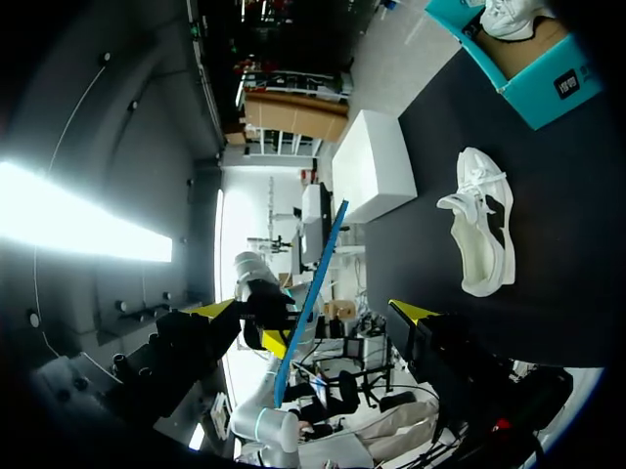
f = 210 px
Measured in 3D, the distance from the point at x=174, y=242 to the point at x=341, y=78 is 14.6ft.
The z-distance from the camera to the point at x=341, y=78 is 8.8ft.
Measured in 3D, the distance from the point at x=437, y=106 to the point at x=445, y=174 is 0.6ft.
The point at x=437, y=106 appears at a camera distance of 1.4ft.
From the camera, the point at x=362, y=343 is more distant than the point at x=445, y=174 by 4.4ft.
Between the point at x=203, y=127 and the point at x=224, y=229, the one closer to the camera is the point at x=203, y=127.
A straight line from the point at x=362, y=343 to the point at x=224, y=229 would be 13.4ft long.
